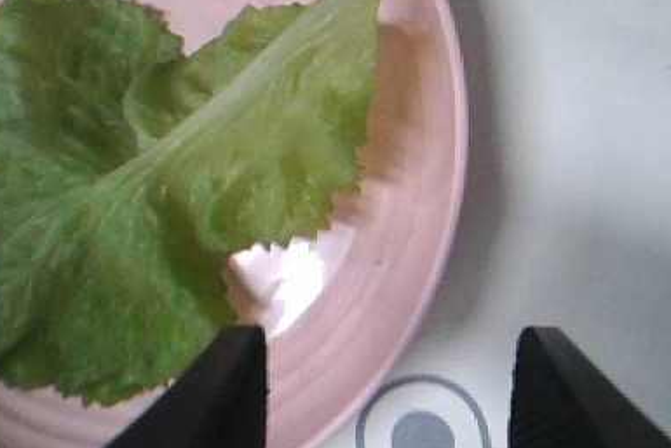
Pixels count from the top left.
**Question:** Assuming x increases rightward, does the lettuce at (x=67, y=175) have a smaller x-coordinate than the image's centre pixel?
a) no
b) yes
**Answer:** b) yes

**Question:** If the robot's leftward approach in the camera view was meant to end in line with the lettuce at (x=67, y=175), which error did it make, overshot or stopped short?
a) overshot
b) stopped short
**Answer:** b) stopped short

